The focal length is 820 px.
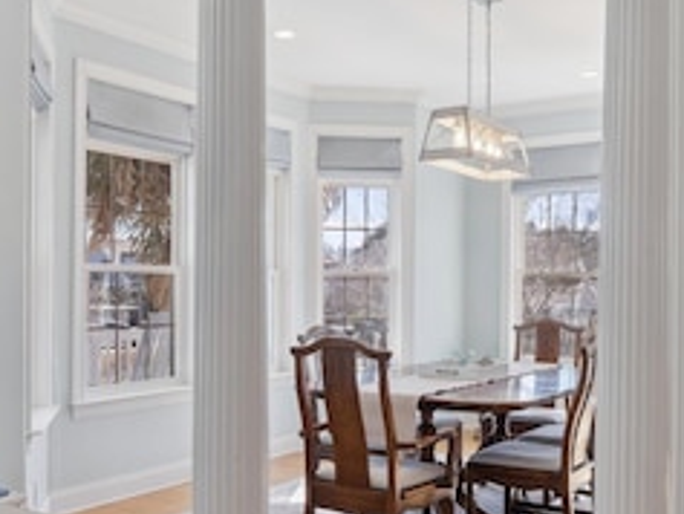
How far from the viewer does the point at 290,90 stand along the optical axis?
6330 millimetres

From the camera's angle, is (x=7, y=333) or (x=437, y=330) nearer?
(x=7, y=333)

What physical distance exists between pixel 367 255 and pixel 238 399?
190 inches

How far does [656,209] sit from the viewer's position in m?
2.18

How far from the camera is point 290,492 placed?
4924 millimetres

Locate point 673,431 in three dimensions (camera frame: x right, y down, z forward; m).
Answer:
(0.99, 0.52, 2.47)

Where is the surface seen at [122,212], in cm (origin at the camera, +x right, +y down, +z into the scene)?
(-136, -27, 506)

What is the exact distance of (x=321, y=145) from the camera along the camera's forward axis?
259 inches

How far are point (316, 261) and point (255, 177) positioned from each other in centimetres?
445

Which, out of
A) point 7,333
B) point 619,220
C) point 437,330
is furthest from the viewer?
point 437,330

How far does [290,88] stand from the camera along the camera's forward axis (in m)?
6.31

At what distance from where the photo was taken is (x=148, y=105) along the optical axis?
17.0ft

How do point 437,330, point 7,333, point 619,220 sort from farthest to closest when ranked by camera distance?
point 437,330
point 7,333
point 619,220

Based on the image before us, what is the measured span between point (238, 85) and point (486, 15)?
3.27 m

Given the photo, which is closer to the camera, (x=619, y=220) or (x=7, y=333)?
(x=619, y=220)

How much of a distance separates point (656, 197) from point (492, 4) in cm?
282

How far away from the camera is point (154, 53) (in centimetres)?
527

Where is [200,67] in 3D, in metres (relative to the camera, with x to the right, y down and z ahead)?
(-0.35, -0.46, 2.03)

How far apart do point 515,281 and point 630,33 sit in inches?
200

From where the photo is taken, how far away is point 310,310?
21.1ft

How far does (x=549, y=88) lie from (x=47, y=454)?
4666 mm

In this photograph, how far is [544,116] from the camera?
708 centimetres
